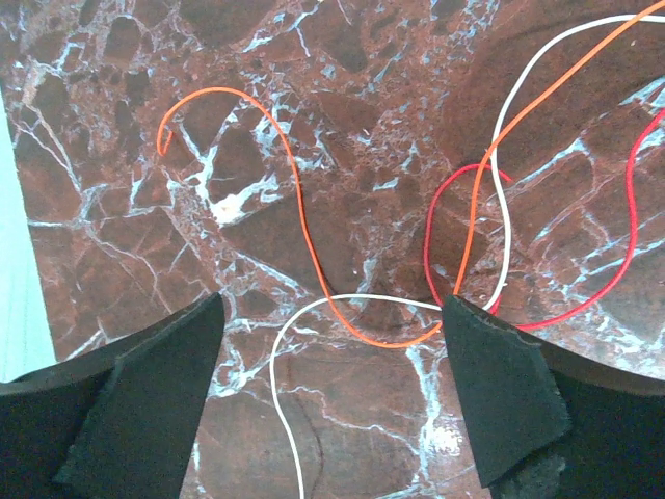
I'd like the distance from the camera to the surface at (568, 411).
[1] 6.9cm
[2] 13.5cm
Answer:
[1]
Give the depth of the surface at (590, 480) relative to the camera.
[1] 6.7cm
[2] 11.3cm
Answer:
[1]
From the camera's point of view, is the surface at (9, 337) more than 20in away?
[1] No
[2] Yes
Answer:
[1]
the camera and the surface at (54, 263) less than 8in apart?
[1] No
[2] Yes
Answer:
[1]
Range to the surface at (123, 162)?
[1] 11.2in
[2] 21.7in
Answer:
[1]
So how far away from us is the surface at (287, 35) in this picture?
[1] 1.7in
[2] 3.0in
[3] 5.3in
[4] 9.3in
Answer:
[4]
